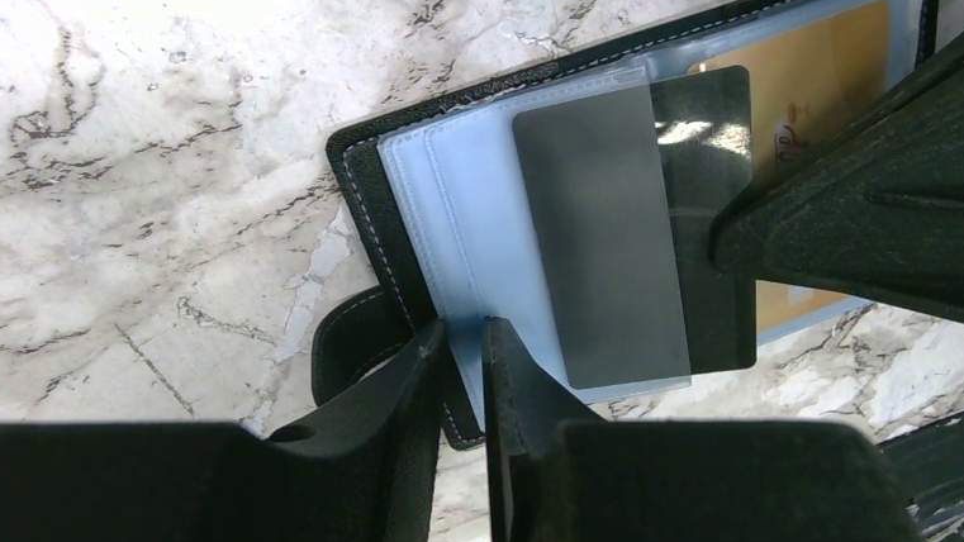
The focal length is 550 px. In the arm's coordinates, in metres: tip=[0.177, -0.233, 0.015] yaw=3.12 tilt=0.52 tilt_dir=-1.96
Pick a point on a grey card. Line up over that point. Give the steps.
Grey card: pixel (585, 138)
Going straight down, the gripper lands at: (464, 327)
Gap right in the picture ≈ 0.030 m
Gap up in the picture ≈ 0.051 m
Picture right, in the arm's axes = (cos(yaw), sin(yaw)) = (cos(3.12), sin(3.12)) = (-1.000, 0.022)
Picture up, in the arm's axes = (-sin(yaw), cos(yaw)) = (-0.022, -1.000)
Move = gap right · picture right + gap up · picture up = 0.030 · (-1.000, 0.022) + 0.051 · (-0.022, -1.000) = (-0.031, -0.050) m
New position = tip + move = (0.177, -0.233) + (-0.031, -0.050) = (0.146, -0.283) m
Length of the move = √((-0.031)² + (-0.050)²) = 0.059 m
Lined up before the move (within 0.02 m)? 0.059 ≥ 0.02, so no
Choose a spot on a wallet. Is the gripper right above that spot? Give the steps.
Wallet: pixel (365, 329)
Going straight down, the gripper lands at: (464, 327)
Gap right in the picture ≈ -0.026 m
Gap up in the picture ≈ 0.000 m
Picture right, in the arm's axes = (cos(yaw), sin(yaw)) = (cos(3.12), sin(3.12)) = (-1.000, 0.022)
Picture up, in the arm's axes = (-sin(yaw), cos(yaw)) = (-0.022, -1.000)
Move = gap right · picture right + gap up · picture up = -0.026 · (-1.000, 0.022) + 0.000 · (-0.022, -1.000) = (0.026, -0.001) m
New position = tip + move = (0.177, -0.233) + (0.026, -0.001) = (0.203, -0.234) m
Length of the move = √(0.026² + (-0.001)²) = 0.026 m
Lined up (within 0.02 m)? 0.026 ≥ 0.02, so no
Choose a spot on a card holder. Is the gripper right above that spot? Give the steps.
Card holder: pixel (402, 298)
Going straight down, the gripper lands at: (464, 327)
Gap right in the picture ≈ -0.015 m
Gap up in the picture ≈ 0.010 m
Picture right, in the arm's axes = (cos(yaw), sin(yaw)) = (cos(3.12), sin(3.12)) = (-1.000, 0.022)
Picture up, in the arm's axes = (-sin(yaw), cos(yaw)) = (-0.022, -1.000)
Move = gap right · picture right + gap up · picture up = -0.015 · (-1.000, 0.022) + 0.010 · (-0.022, -1.000) = (0.015, -0.010) m
New position = tip + move = (0.177, -0.233) + (0.015, -0.010) = (0.192, -0.243) m
Length of the move = √(0.015² + (-0.010)²) = 0.018 m
Lined up (within 0.02 m)? 0.018 < 0.02, so yes
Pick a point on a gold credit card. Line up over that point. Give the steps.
Gold credit card: pixel (816, 66)
Going straight down, the gripper lands at: (464, 327)
Gap right in the picture ≈ 0.092 m
Gap up in the picture ≈ 0.067 m
Picture right, in the arm's axes = (cos(yaw), sin(yaw)) = (cos(3.12), sin(3.12)) = (-1.000, 0.022)
Picture up, in the arm's axes = (-sin(yaw), cos(yaw)) = (-0.022, -1.000)
Move = gap right · picture right + gap up · picture up = 0.092 · (-1.000, 0.022) + 0.067 · (-0.022, -1.000) = (-0.093, -0.065) m
New position = tip + move = (0.177, -0.233) + (-0.093, -0.065) = (0.084, -0.298) m
Length of the move = √((-0.093)² + (-0.065)²) = 0.113 m
Lined up before the move (within 0.02 m)? 0.113 ≥ 0.02, so no
